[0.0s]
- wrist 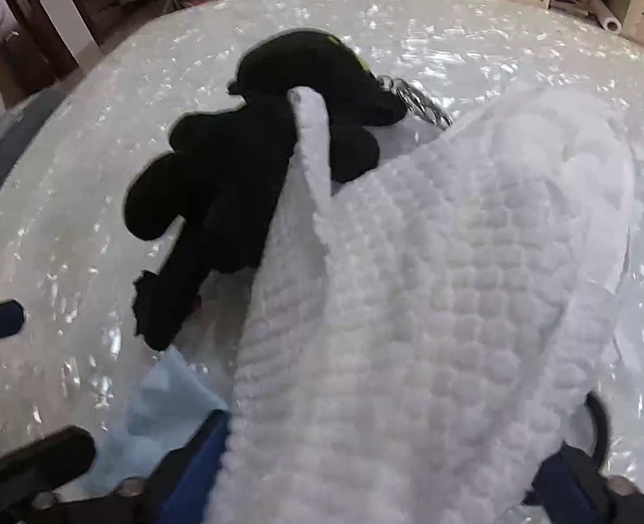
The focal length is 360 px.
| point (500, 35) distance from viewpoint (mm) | 187 |
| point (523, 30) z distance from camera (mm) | 190 |
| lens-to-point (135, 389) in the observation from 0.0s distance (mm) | 113 |
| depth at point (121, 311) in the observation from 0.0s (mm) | 131 |
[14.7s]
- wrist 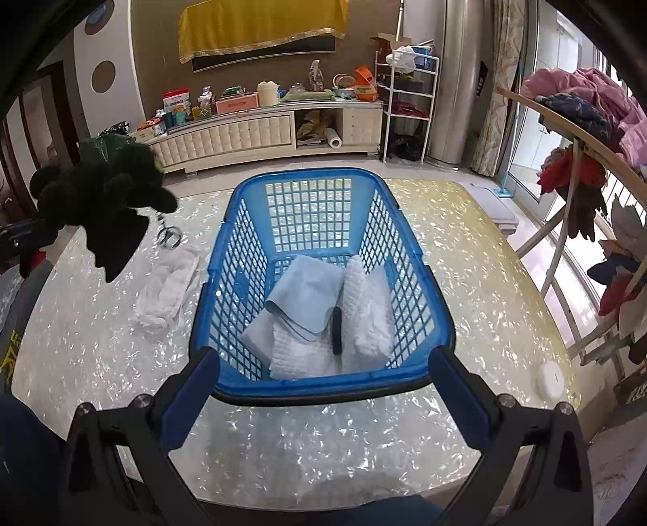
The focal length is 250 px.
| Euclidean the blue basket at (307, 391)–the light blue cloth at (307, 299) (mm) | 126 |
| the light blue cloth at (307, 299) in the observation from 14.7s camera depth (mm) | 247 |
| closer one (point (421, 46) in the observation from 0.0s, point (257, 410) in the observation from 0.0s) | point (257, 410) in the observation from 0.0s |
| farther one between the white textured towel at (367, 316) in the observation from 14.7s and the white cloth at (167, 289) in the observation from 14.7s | white cloth |
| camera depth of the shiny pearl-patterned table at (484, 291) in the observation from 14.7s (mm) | 327 |
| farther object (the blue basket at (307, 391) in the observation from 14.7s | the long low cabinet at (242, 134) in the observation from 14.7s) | long low cabinet |
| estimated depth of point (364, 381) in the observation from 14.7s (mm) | 130 |
